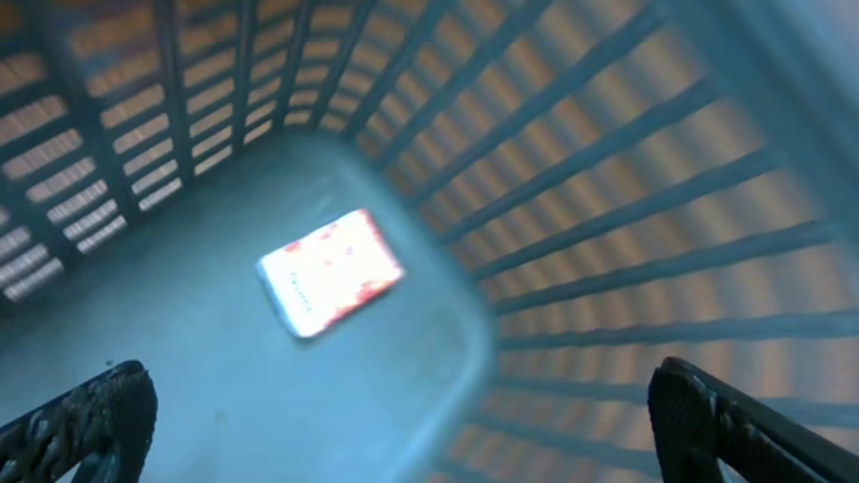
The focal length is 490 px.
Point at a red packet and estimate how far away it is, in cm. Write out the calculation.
Position in the image: (333, 269)
Opposite edges: (276, 303), (385, 241)
Span in the image = √((385 − 276)² + (303 − 241)²) = 125 px
Physical span ≈ 7.7 cm
Distance from the camera = focal length × physical span / span in the image = 490 × 7.7 / 125 = 30.2 cm
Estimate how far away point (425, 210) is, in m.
0.321
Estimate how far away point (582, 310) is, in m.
0.271
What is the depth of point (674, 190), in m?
0.201
